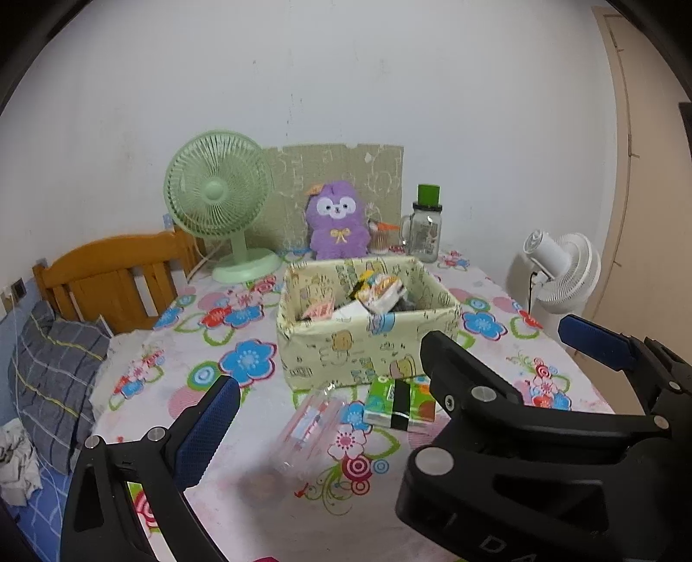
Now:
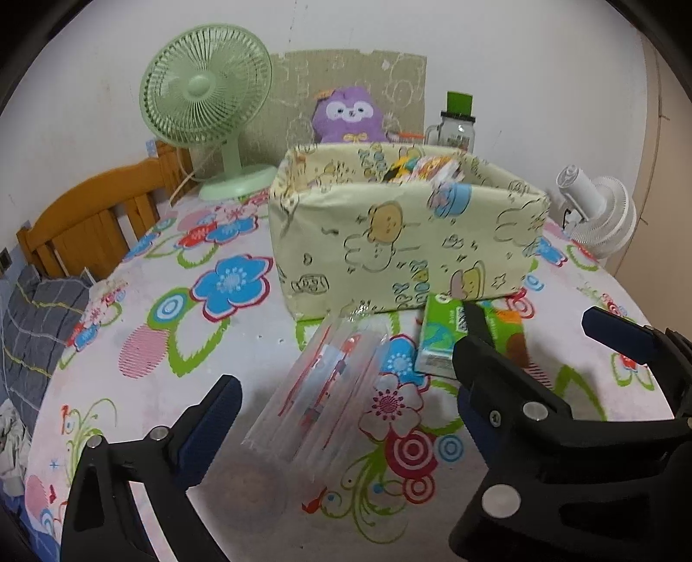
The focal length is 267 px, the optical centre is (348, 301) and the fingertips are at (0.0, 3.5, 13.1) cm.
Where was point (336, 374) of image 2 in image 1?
[315, 422]
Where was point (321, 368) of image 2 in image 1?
[307, 418]
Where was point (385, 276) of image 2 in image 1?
[345, 367]
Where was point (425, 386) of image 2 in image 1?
[369, 431]
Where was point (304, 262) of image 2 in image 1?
[297, 360]
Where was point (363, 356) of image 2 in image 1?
[330, 413]
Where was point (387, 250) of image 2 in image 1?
[344, 354]
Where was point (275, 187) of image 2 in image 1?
[280, 319]
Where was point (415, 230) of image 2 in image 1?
[360, 343]
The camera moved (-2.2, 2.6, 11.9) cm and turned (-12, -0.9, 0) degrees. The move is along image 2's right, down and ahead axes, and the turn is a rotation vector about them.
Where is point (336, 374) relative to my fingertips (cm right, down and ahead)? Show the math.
Match in image 1: (315, 422)
Lens distortion: too large to triangulate
Depth ≈ 13.7 cm
Right of the camera = (x − centre x) × depth / focal length = (336 − 348) × 13.7 / 267 = -0.6 cm
Down from the camera = (y − centre y) × depth / focal length = (374 − 301) × 13.7 / 267 = 3.7 cm
From the fingertips = (right, down, depth) − fingertips = (-0.6, 3.7, 13.7) − (0.0, 3.5, 13.1) = (-0.6, 0.2, 0.6) cm
Between the fingers? maybe
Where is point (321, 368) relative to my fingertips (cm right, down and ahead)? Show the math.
Match in image 1: (307, 418)
Lens distortion: too large to triangulate
Depth ≈ 13.6 cm
Right of the camera = (x − centre x) × depth / focal length = (321 − 348) × 13.6 / 267 = -1.4 cm
Down from the camera = (y − centre y) × depth / focal length = (368 − 301) × 13.6 / 267 = 3.4 cm
From the fingertips = (right, down, depth) − fingertips = (-1.4, 3.4, 13.6) − (0.0, 3.5, 13.1) = (-1.4, -0.1, 0.5) cm
Between the fingers? maybe
